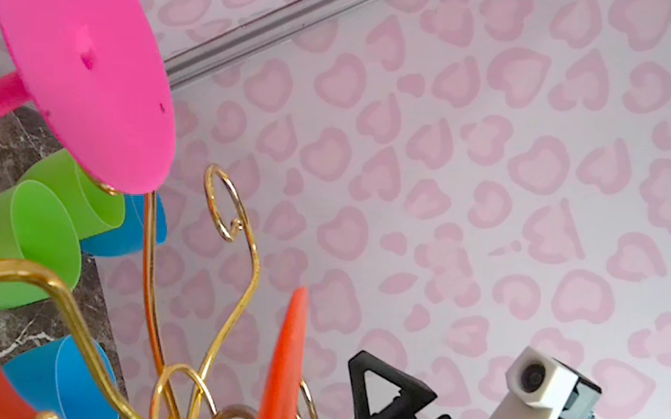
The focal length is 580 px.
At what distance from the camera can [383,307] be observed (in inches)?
32.89

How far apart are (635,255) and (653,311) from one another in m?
0.069

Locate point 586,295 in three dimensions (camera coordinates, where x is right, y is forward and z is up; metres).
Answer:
(0.314, 0.818, -0.109)

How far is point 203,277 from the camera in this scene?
0.859 m

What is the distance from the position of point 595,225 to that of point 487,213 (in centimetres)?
13.0

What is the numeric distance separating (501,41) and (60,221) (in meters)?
0.631

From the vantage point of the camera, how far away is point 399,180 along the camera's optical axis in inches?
33.39

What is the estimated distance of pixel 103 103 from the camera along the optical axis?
0.148 m

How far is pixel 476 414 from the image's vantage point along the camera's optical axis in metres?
0.813

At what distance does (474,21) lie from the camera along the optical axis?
33.66 inches

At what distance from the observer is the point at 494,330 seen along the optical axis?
82.1 cm

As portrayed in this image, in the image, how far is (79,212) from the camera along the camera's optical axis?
48.9 centimetres

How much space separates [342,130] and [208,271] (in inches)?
10.84

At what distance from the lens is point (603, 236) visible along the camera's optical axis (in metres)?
0.822

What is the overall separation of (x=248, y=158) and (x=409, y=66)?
253mm

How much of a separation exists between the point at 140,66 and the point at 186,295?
71.9 cm

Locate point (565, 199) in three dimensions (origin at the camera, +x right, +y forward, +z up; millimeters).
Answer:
(287, 829, 7)

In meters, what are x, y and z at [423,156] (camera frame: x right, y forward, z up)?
(0.110, 0.848, 0.063)
